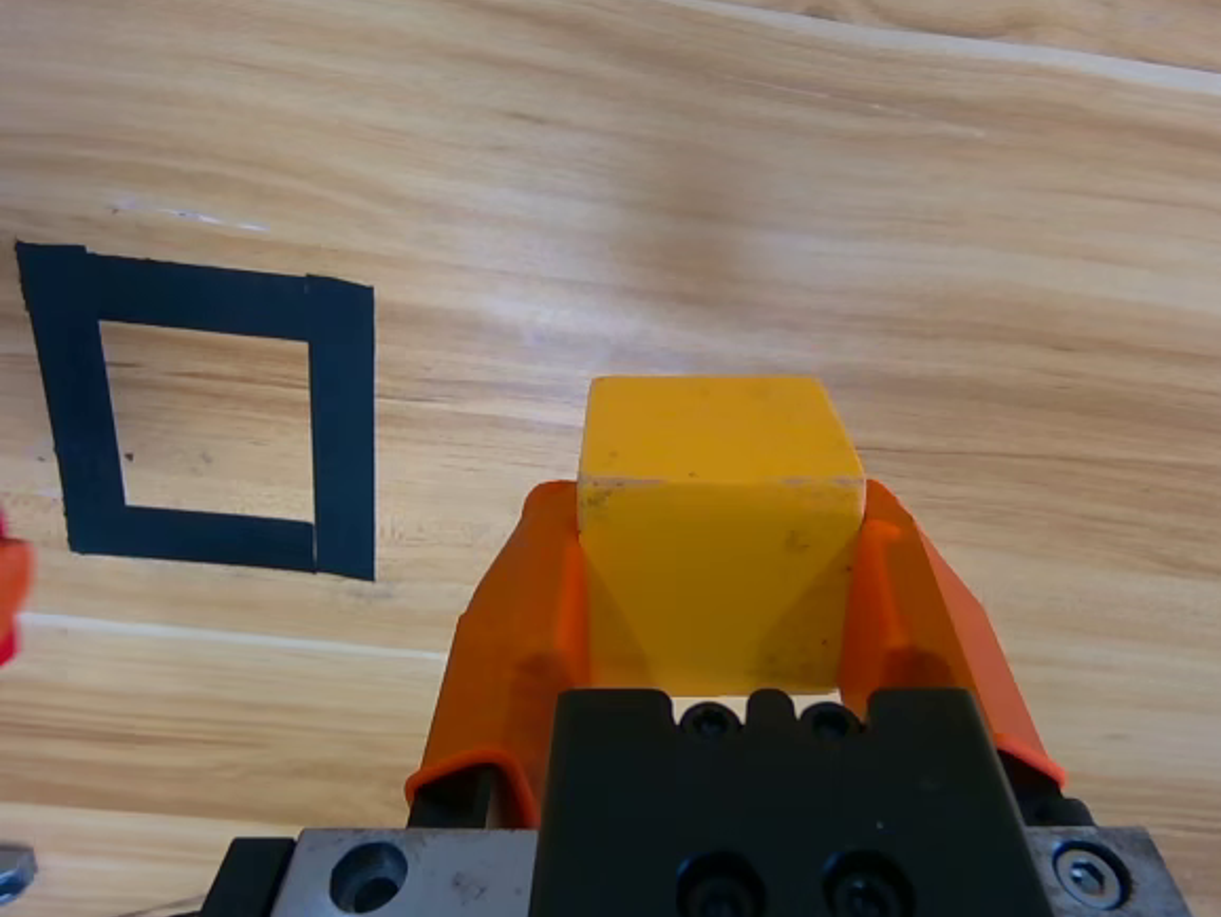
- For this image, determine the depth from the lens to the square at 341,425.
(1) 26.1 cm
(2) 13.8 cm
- 1
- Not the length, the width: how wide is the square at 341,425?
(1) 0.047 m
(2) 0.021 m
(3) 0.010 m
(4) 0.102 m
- 4
